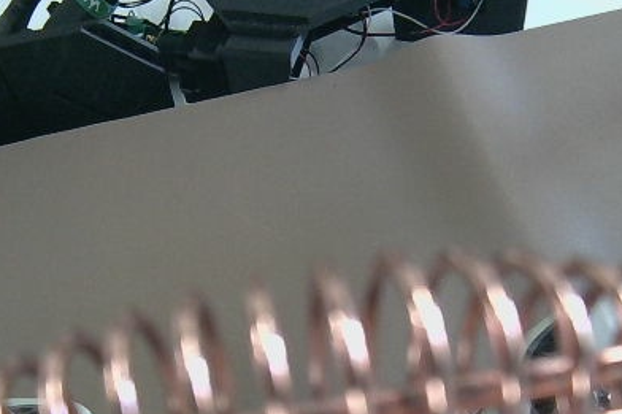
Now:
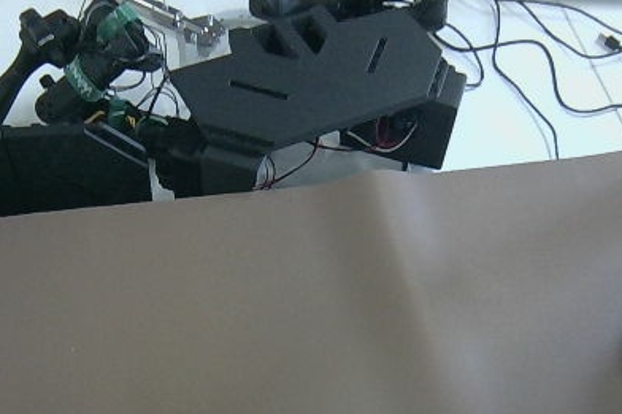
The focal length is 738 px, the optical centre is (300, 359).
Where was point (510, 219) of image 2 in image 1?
[615, 72]
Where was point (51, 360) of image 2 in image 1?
[62, 297]
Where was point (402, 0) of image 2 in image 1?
out of view
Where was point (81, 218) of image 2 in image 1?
[90, 135]
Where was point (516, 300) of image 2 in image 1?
out of view
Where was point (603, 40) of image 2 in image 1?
out of view
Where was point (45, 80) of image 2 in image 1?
[52, 6]
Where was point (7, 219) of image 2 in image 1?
[6, 147]
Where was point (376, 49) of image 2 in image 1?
out of view
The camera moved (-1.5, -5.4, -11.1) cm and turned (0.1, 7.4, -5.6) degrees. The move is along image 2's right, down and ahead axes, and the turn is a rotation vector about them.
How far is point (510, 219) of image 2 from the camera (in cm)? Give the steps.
Match in image 1: (615, 72)
Lens distortion: small
Without the rotation = (615, 72) rotated by (-0.1, -7.4, 5.6) degrees = (532, 113)
Shift in y = 113 − 219 = -106 px
Pixels from centre = 113 − 359 = -246 px
Depth = (focal length × move down − pixels from centre × move ahead) ÷ shift = (738 × (-5.4) − (-246) × (-11.1)) ÷ (-106) = (-3985.2 − 2730.6) ÷ (-106) = -6715.8 ÷ (-106) = 63.4 cm
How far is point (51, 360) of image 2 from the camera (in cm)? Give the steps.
Match in image 1: (62, 297)
Lens distortion: small
Without the rotation = (62, 297) rotated by (-0.1, -7.4, 5.6) degrees = (-41, 266)
Shift in y = 266 − 360 = -94 px
Pixels from centre = 266 − 359 = -93 px
Depth = (focal length × move down − pixels from centre × move ahead) ÷ shift = (738 × (-5.4) − (-93) × (-11.1)) ÷ (-94) = (-3985.2 − 1032.3) ÷ (-94) = -5017.5 ÷ (-94) = 53.4 cm
